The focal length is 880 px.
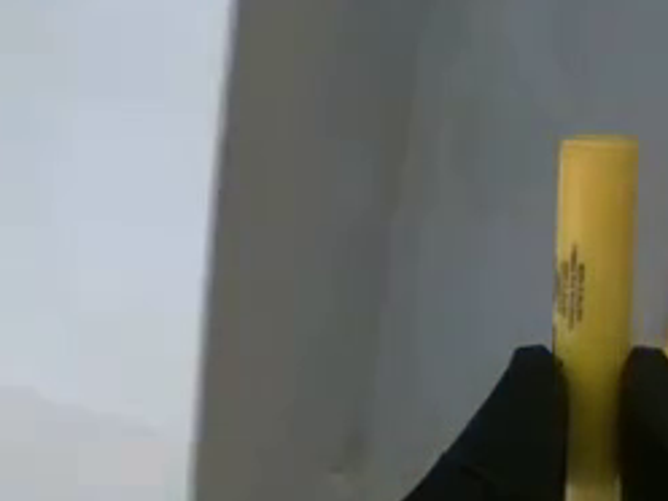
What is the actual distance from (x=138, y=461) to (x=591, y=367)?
17.1 centimetres

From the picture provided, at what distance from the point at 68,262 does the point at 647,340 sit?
0.15 meters

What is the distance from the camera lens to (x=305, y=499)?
0.21 meters

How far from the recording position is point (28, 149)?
25.1 cm

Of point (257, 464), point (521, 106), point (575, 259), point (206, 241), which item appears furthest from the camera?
point (521, 106)

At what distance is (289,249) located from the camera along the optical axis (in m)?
0.17

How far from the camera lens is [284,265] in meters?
0.17

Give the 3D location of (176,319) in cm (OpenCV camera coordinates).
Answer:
(-4.0, 1.8, 24.6)

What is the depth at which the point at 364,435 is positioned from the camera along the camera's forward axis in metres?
0.23

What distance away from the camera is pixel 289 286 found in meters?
0.18

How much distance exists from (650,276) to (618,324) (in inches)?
4.26

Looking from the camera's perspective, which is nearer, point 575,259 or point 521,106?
point 575,259

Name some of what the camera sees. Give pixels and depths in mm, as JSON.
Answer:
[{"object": "grey tray", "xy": [321, 76], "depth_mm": 167}]

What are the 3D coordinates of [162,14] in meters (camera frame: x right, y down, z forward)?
(-0.041, -0.058, 0.228)

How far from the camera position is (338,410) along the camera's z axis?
215 millimetres

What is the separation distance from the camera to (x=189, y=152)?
23.4cm

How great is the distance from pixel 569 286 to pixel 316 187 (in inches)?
3.39

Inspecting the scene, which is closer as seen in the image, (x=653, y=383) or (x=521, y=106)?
(x=653, y=383)
